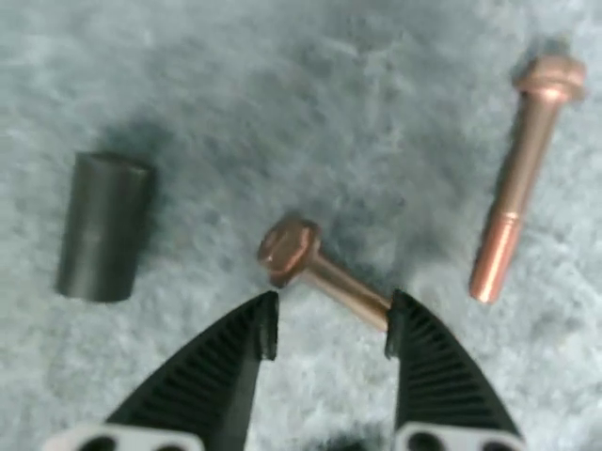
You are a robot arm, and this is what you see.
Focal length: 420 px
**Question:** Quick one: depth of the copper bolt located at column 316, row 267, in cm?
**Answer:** roughly 12.7 cm

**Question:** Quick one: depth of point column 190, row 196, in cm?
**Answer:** roughly 12.4 cm

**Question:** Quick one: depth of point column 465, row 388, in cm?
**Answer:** roughly 8.9 cm

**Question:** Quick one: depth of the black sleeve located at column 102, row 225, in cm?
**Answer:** roughly 11.1 cm

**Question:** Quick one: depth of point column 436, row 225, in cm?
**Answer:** roughly 13.9 cm

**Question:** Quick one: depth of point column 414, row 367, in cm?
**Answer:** roughly 9.5 cm

